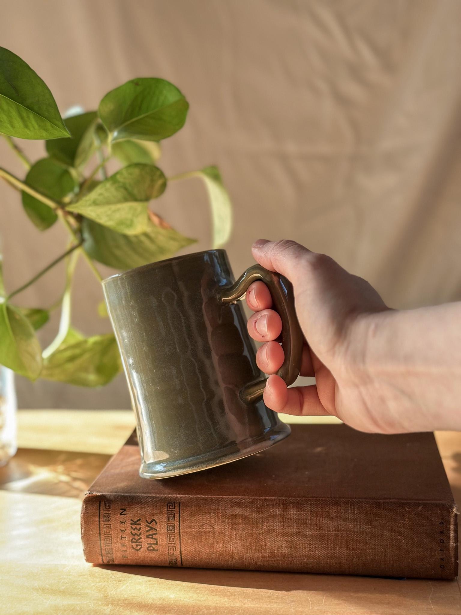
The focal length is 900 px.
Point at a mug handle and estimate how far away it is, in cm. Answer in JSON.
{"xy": [287, 323], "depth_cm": 56.8}
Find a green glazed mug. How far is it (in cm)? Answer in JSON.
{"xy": [197, 360], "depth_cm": 58.1}
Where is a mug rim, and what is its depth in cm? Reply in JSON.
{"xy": [161, 262], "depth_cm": 57.6}
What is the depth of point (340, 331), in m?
0.537
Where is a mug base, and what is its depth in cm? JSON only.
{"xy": [215, 455], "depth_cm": 57.3}
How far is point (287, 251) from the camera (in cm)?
56.6
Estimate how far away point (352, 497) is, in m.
0.556
